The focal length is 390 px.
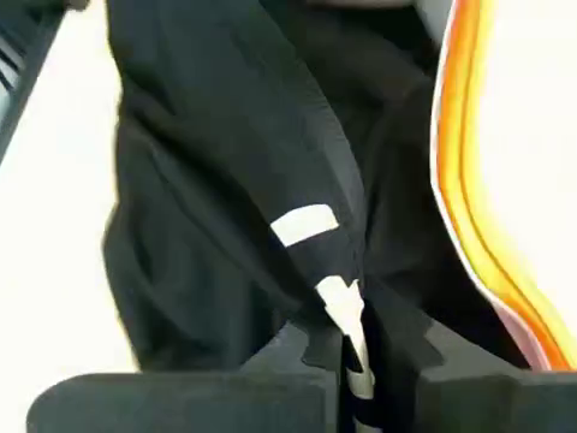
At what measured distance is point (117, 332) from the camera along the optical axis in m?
0.23

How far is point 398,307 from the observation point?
0.08 metres

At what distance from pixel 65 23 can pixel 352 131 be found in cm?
29.4

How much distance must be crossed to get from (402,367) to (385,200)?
0.508 feet

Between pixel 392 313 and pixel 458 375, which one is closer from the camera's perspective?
pixel 458 375

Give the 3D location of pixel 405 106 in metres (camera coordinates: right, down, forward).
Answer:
(0.069, -0.065, 0.228)

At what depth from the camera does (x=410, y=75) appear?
233 mm

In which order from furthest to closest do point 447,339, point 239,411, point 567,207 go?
point 567,207
point 447,339
point 239,411

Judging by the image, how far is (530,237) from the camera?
0.20m

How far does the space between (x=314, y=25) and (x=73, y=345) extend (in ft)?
0.80

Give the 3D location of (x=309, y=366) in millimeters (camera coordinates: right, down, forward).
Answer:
(3, 23, 59)

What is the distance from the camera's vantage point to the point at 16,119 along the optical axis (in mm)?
317

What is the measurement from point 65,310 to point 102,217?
63 mm

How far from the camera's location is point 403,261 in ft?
0.65

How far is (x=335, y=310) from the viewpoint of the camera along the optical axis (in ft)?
0.26

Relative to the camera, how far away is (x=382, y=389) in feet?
0.25

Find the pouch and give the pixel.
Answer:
(469,217)

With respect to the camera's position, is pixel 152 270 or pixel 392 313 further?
pixel 152 270
